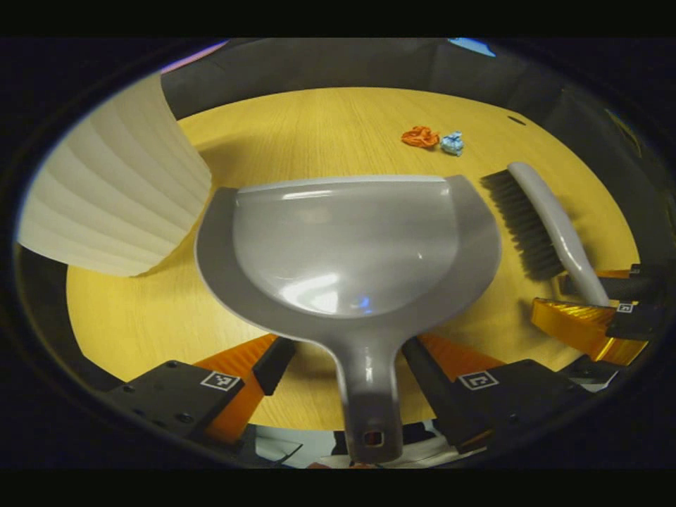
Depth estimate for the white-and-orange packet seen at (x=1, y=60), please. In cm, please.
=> No white-and-orange packet visible
